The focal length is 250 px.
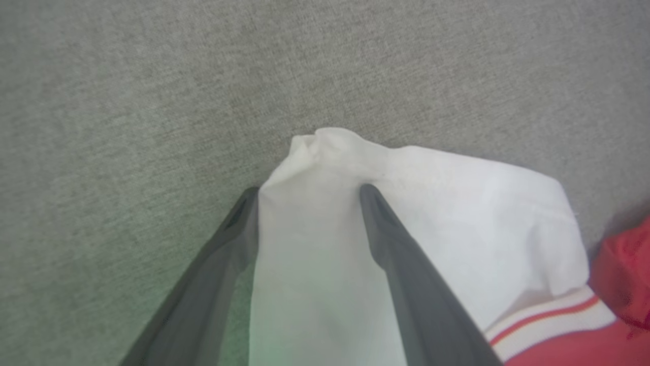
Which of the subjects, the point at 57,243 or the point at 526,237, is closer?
the point at 57,243

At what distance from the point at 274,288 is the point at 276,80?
0.089 metres

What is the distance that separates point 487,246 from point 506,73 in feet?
0.278

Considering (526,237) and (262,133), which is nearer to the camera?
(262,133)

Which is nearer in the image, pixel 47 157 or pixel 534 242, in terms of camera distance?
pixel 47 157

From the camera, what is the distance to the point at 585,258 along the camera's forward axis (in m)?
0.130

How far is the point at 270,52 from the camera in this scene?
0.339 feet

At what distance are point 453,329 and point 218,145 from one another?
96 millimetres

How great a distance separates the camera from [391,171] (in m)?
0.112

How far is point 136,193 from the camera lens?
0.313 feet

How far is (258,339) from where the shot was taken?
0.348 ft

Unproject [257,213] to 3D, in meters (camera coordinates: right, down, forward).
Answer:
(-0.027, 0.016, 0.100)

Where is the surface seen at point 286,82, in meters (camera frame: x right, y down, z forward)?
(-0.015, -0.038, 0.104)

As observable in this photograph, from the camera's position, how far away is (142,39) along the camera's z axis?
0.317 ft

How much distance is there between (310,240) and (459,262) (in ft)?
0.239

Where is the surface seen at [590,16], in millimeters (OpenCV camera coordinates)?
(151, -89, 130)

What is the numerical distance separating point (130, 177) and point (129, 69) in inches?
1.66

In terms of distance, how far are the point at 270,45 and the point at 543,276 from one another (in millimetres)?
174

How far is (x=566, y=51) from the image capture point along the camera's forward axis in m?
0.126

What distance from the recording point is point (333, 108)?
0.349ft

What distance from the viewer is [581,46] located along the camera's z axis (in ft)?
0.421
